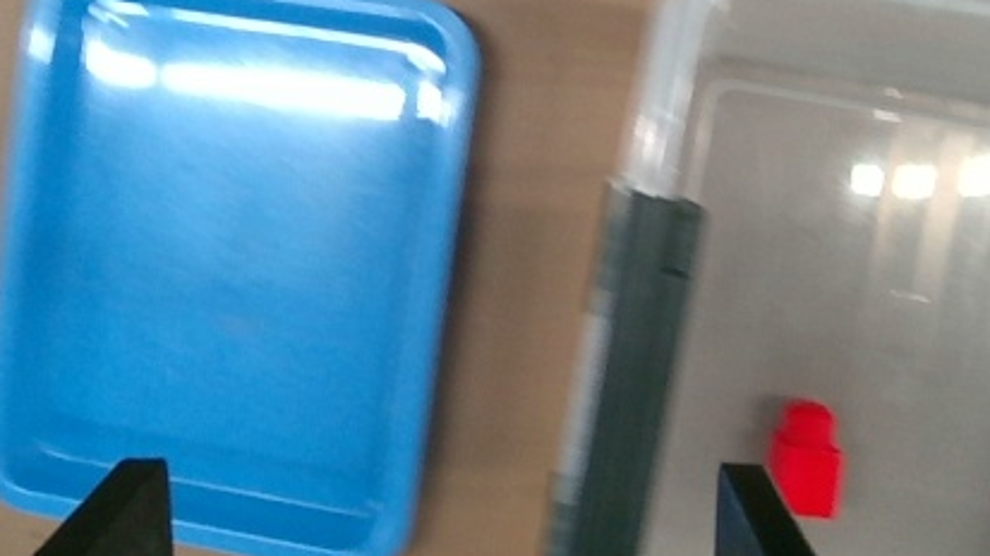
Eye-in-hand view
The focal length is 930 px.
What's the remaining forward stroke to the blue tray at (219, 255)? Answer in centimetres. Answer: Approximately 39.2 cm.
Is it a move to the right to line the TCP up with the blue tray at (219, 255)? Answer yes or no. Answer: No.
